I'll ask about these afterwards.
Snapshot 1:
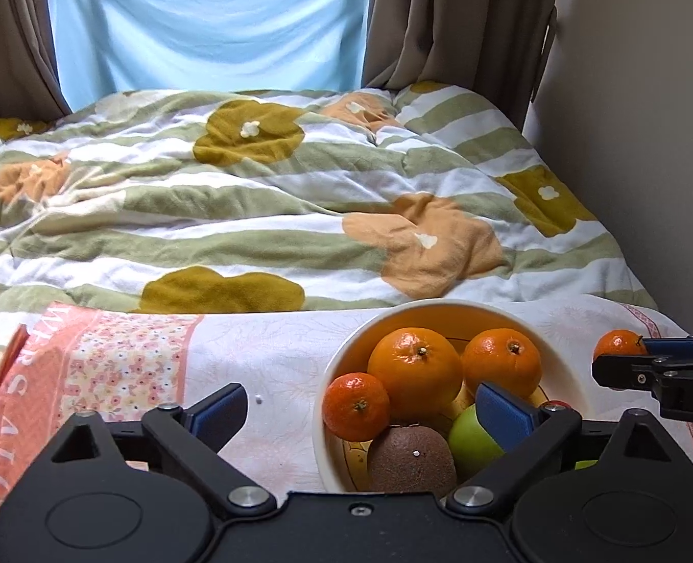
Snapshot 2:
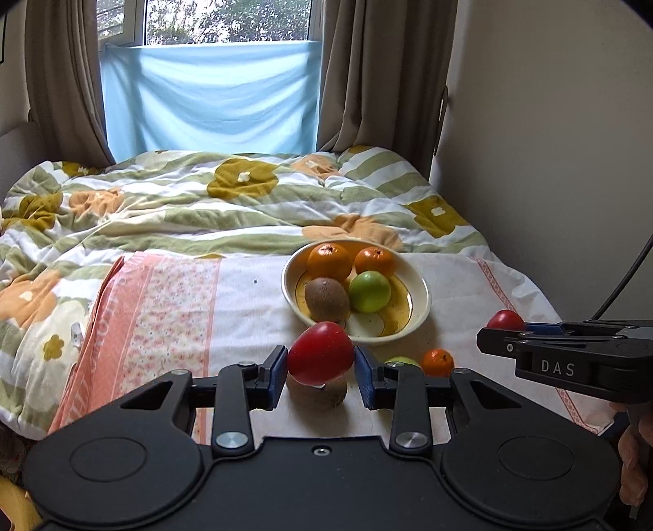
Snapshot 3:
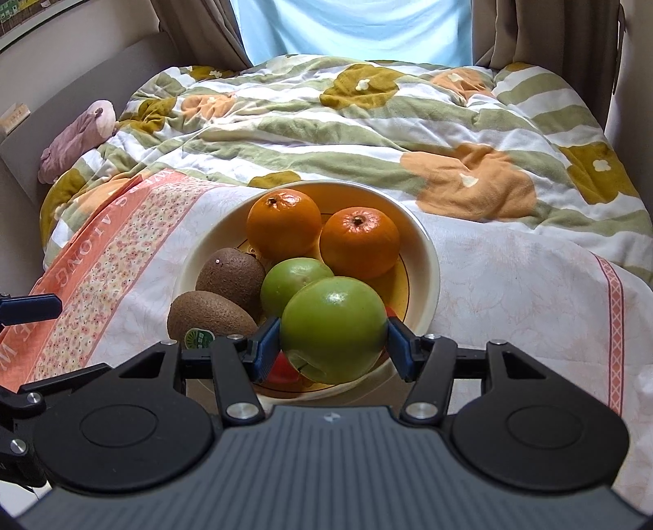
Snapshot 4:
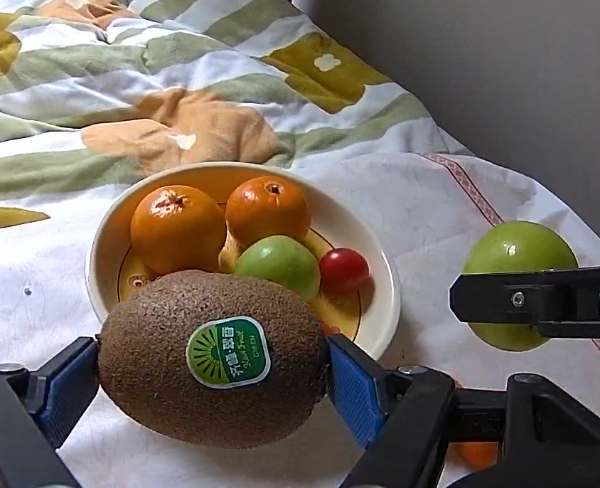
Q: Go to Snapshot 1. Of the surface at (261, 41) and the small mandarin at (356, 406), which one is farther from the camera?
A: The surface at (261, 41).
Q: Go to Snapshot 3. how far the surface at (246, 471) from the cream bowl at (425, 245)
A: 7.5 inches.
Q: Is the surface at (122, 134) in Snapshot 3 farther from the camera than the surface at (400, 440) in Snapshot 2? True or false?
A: True.
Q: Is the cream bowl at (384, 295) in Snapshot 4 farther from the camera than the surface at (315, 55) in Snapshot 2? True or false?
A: False.
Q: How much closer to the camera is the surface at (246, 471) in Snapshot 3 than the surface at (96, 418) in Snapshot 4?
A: 8.9 inches.
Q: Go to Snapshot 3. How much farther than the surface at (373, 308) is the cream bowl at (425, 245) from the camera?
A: 3.3 inches.
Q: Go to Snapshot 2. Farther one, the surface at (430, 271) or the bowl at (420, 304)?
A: The surface at (430, 271).
